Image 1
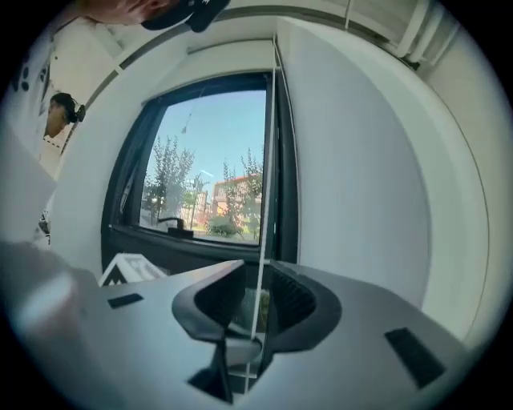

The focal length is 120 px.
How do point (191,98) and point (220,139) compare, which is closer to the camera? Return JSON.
{"answer": "point (220,139)"}
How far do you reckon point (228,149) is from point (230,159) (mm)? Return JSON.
{"answer_mm": 48}
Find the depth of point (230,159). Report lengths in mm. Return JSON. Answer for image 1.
{"answer_mm": 439}
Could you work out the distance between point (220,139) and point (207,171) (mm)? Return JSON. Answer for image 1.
{"answer_mm": 147}
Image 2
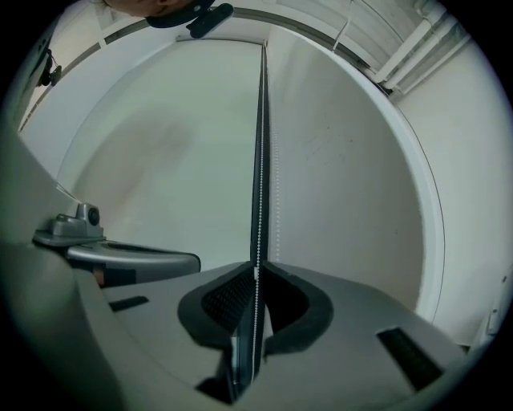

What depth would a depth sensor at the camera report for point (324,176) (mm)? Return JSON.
{"answer_mm": 96}
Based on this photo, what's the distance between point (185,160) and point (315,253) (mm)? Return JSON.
{"answer_mm": 268}
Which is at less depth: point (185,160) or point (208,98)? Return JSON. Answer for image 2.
{"answer": "point (185,160)"}
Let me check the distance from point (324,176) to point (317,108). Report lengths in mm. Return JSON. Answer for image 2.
{"answer_mm": 77}
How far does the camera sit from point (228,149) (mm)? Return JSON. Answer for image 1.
{"answer_mm": 445}
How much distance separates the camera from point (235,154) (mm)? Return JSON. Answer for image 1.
{"answer_mm": 439}
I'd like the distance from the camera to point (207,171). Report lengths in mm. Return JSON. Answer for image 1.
{"answer_mm": 444}
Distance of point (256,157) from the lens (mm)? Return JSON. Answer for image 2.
{"answer_mm": 267}
